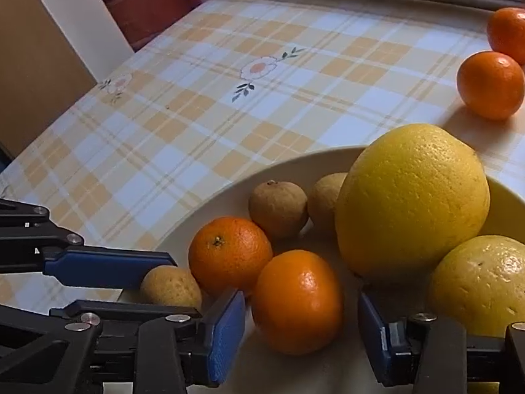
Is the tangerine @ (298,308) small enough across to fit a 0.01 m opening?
No.

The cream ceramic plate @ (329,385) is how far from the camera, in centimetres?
16.7 cm.

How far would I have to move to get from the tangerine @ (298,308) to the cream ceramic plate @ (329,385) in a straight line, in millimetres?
45 mm.

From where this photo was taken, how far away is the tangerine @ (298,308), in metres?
0.145 m.

